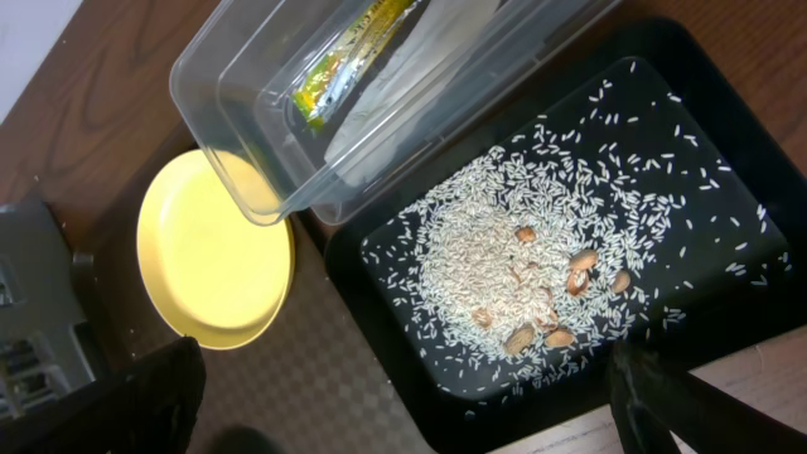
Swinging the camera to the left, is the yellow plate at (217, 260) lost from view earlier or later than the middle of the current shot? later
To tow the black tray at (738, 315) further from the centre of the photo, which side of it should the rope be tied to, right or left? right
